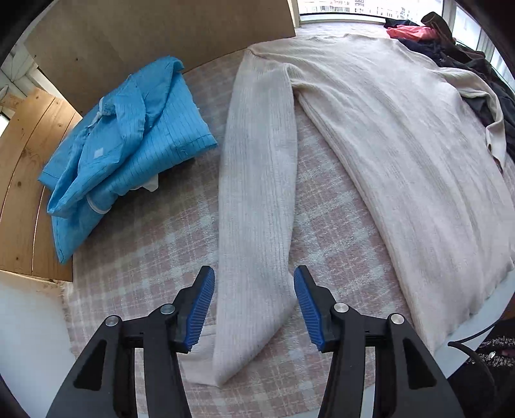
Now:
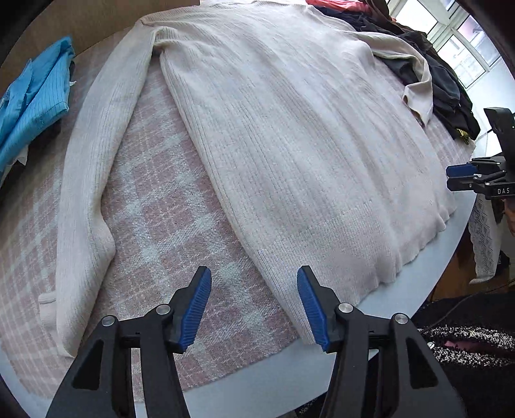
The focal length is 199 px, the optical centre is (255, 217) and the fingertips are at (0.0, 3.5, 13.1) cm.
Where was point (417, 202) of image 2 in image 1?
[498, 249]
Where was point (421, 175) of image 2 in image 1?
[501, 224]
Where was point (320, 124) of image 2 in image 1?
[446, 190]
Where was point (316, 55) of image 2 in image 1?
[426, 109]
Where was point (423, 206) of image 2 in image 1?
[500, 252]
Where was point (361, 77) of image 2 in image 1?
[460, 131]
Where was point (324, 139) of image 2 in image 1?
[449, 203]
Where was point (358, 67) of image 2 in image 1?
[456, 120]
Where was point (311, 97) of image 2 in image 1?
[436, 161]
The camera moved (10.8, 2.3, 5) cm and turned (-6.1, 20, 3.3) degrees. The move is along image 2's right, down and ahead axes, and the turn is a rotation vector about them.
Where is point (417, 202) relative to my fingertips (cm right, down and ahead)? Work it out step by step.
Match in image 1: (498, 249)
Lens distortion: too large to triangulate
Depth: about 14.1 cm
Right of the camera: about 15.4 cm
Down from the camera: about -1.4 cm
Offset = (right, down, depth) - fingertips = (15.4, -1.4, 14.1) - (0.0, 3.5, 13.1) = (15.4, -4.9, 1.0) cm
Would closing now pinch that exact spot? no
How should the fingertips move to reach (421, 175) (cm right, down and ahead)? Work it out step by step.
Match in image 1: (501, 224)
Lens distortion: too large to triangulate
Depth: about 15.0 cm
Right of the camera: about 17.4 cm
Down from the camera: about -4.4 cm
Offset = (right, down, depth) - fingertips = (17.4, -4.4, 15.0) - (0.0, 3.5, 13.1) = (17.4, -7.9, 1.9) cm
Would closing now pinch that exact spot? no
